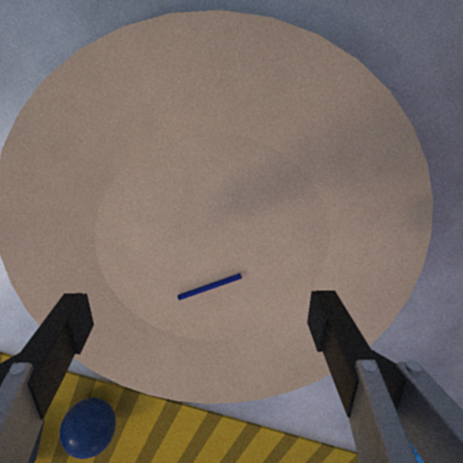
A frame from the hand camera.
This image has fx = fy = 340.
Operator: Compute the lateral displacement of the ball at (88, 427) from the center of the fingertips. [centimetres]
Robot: 8.8 centimetres to the left
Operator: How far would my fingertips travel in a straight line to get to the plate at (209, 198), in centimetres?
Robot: 7.2 centimetres
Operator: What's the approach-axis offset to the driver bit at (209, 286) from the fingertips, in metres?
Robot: 0.061 metres
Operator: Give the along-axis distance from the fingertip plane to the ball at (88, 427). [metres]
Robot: 0.033 metres
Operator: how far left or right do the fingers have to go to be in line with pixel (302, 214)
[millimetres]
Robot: 62 millimetres to the right
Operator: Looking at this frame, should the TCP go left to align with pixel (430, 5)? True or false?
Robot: false
